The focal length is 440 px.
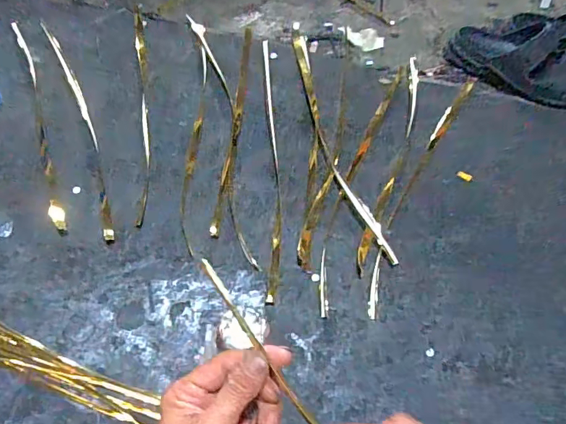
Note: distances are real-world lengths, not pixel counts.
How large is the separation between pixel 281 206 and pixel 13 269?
0.397m

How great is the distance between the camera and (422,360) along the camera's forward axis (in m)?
0.608

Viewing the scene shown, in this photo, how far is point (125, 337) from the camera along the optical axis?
0.564 m

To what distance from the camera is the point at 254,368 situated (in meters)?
0.274

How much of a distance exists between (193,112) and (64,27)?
1.054ft

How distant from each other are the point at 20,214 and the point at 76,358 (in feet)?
0.779

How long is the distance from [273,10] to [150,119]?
368mm

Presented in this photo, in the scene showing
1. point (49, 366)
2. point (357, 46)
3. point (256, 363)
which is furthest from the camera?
point (357, 46)

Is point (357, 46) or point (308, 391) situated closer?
point (308, 391)

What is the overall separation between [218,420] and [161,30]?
742 mm

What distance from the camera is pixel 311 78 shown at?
78.7 cm

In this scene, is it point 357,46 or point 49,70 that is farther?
point 357,46

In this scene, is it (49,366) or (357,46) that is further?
(357,46)

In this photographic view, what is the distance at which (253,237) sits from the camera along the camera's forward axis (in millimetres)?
664

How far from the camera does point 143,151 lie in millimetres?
701

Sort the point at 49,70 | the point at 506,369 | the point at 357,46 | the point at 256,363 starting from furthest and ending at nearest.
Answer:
1. the point at 357,46
2. the point at 49,70
3. the point at 506,369
4. the point at 256,363

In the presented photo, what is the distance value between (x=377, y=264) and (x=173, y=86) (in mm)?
450

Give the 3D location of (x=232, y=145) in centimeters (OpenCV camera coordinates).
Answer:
(-8.6, -11.1, 73.2)

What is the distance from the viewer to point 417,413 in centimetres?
57.8

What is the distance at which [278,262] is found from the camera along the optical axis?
649 mm

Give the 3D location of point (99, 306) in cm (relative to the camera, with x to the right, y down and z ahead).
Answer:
(-24.9, 12.9, 57.6)

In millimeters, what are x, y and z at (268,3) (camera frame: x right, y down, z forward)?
(-31, -429, 914)

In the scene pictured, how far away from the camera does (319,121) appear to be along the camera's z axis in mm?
758
